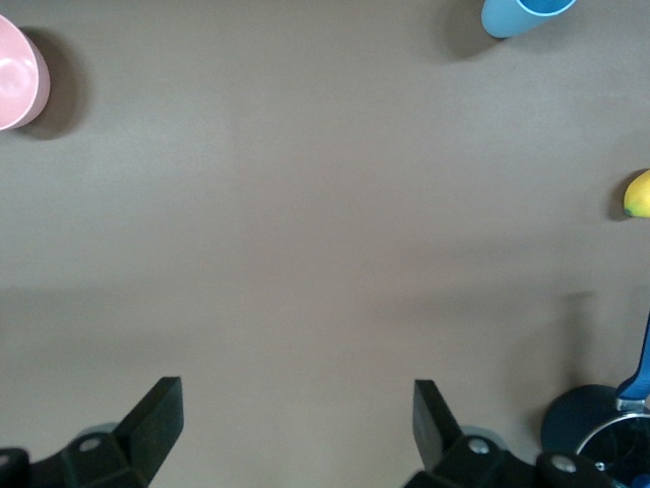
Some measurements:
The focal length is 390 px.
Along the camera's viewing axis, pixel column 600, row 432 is 52 cm out.
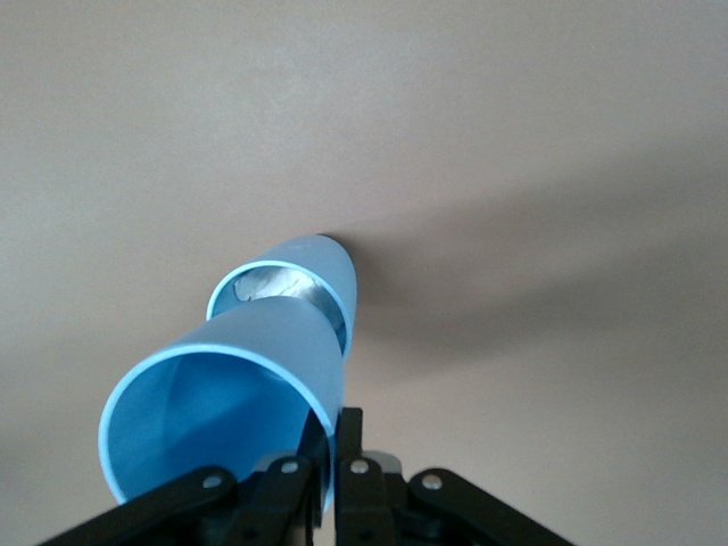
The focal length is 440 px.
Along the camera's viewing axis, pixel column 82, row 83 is 32 cm out.
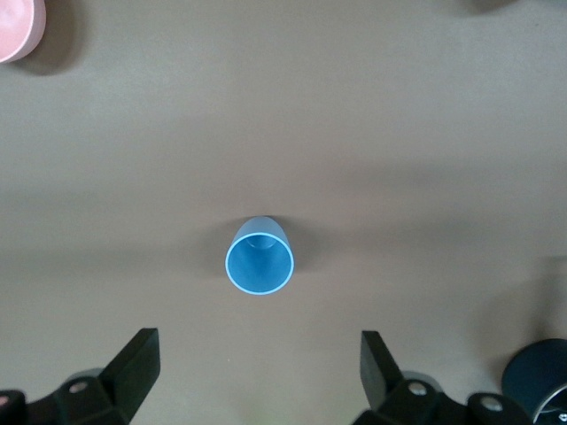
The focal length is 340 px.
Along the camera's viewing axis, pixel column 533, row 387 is 51 cm out.
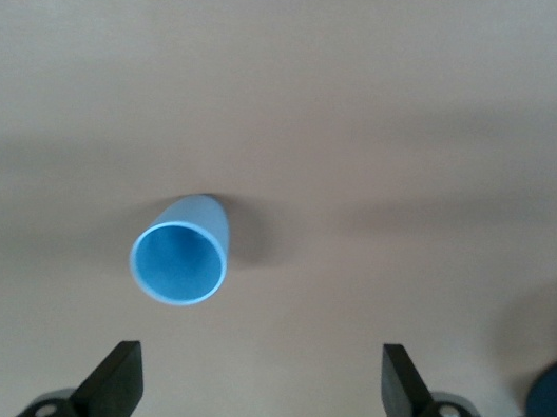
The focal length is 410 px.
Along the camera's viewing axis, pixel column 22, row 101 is 40 cm out.
